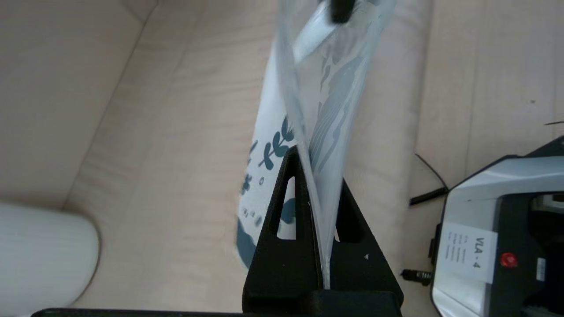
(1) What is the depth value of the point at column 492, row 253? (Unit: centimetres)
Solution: Approx. 57.9 cm.
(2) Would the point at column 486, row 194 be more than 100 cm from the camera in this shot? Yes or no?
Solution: No.
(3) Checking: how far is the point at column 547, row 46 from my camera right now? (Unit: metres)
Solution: Approx. 0.893 m.
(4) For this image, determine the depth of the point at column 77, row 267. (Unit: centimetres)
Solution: Approx. 25.7 cm.
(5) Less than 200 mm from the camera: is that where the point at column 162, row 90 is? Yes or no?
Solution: No.
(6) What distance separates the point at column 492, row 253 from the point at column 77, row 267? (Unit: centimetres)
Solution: Approx. 70.1 cm.
